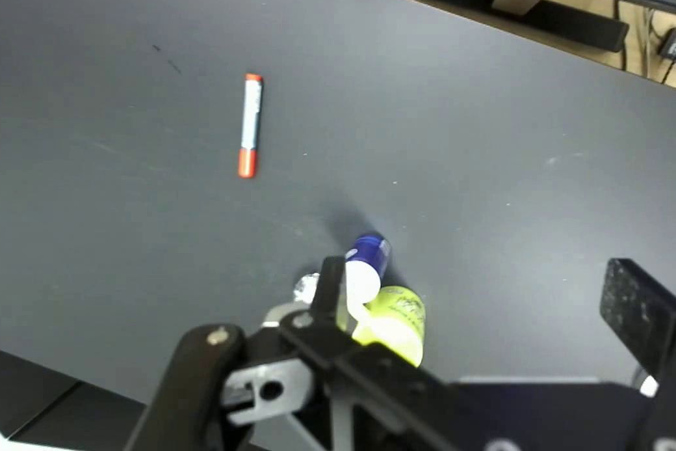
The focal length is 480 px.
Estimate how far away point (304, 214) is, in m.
0.644
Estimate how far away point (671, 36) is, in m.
1.173
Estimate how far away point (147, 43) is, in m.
0.600
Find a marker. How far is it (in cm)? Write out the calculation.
Location: (251, 79)
Endpoints: (246, 178), (254, 74)
Apparent size = √((254 - 246)² + (178 - 74)²) = 104 px
True size ≈ 13.2 cm
Distance = focal length · true size / apparent size = 480 · 13.2 / 104 = 60.9 cm
